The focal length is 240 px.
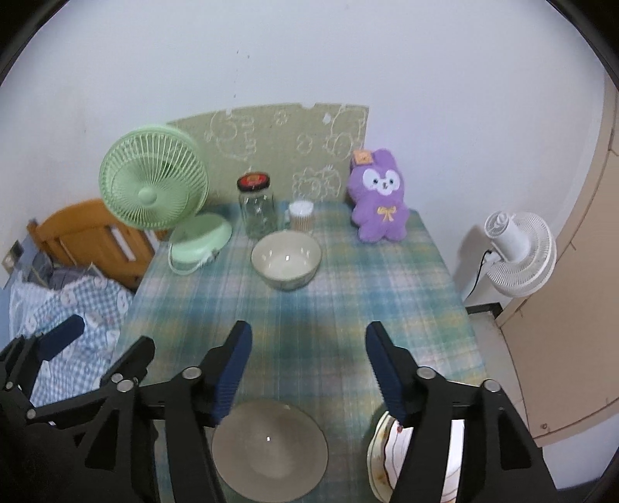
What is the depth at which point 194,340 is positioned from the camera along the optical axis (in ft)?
1.216

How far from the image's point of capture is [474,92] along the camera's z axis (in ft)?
1.210

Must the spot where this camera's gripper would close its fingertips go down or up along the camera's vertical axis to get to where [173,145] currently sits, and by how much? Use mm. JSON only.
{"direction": "up", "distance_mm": 222}

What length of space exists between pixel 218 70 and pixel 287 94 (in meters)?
0.170

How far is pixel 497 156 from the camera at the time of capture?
49.1cm

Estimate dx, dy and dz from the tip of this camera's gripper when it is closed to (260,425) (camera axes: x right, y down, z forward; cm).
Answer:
(-5.4, 14.2, 8.9)

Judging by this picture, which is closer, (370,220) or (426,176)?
(370,220)

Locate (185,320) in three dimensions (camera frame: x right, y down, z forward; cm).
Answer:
(-22.9, 10.4, 39.8)

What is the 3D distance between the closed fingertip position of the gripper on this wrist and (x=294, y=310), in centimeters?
29.3

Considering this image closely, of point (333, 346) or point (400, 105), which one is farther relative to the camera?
point (400, 105)

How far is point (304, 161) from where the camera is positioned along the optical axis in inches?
21.66

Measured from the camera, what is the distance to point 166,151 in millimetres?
289

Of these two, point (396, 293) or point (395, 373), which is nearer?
point (395, 373)

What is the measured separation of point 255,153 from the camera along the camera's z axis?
0.527m

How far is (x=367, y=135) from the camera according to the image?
49.6 centimetres

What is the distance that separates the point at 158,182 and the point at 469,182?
30.85 inches

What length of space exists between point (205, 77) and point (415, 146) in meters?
0.531

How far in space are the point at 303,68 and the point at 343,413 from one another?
0.637 metres

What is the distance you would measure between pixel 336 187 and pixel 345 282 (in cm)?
27.9

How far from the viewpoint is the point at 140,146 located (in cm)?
26.3

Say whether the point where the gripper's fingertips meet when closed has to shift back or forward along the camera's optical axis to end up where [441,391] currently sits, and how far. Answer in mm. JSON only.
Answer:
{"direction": "back", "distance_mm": 67}

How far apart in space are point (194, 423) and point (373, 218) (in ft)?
1.659

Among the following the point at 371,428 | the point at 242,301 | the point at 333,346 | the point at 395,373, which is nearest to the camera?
the point at 395,373

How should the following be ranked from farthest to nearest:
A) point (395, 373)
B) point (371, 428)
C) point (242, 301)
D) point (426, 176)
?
1. point (426, 176)
2. point (242, 301)
3. point (371, 428)
4. point (395, 373)

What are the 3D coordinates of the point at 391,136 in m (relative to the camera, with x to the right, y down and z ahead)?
(0.204, -0.312, 0.495)

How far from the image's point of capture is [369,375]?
0.332 m

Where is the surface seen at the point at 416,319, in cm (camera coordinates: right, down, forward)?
(19.8, 9.9, 39.6)
